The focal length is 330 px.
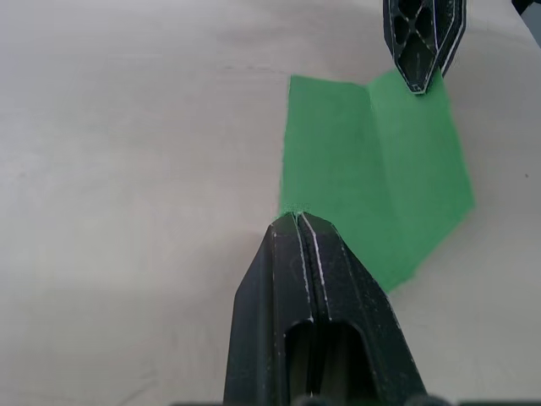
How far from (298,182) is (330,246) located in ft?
0.21

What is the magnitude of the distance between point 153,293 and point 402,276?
85mm

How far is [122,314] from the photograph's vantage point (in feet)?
0.35

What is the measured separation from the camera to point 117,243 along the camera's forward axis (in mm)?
121

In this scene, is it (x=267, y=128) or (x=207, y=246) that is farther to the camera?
(x=267, y=128)

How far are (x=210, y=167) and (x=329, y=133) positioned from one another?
0.05m

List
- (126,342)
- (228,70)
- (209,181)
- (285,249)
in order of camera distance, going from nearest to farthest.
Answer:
(285,249) < (126,342) < (209,181) < (228,70)

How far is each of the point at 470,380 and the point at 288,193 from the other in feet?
0.29

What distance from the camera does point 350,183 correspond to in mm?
131

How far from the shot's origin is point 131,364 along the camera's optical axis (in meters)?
0.10

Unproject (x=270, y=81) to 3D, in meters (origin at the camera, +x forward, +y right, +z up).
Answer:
(0.175, 0.000, 0.064)

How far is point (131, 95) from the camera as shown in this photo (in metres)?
0.16

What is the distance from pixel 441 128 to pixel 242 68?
106 mm

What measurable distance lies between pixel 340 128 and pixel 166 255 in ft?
0.29

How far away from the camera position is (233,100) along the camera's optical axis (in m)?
0.17

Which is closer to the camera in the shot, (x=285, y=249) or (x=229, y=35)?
(x=285, y=249)

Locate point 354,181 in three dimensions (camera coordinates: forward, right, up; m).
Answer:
(0.131, 0.033, 0.008)

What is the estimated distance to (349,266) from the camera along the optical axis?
6.7cm

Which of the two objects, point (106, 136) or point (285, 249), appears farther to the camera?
point (106, 136)

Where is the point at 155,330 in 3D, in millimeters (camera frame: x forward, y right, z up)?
(106, -37, -41)

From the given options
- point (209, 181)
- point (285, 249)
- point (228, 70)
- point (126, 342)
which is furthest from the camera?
point (228, 70)

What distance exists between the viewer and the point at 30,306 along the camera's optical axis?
0.11 m

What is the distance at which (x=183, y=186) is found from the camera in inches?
5.35
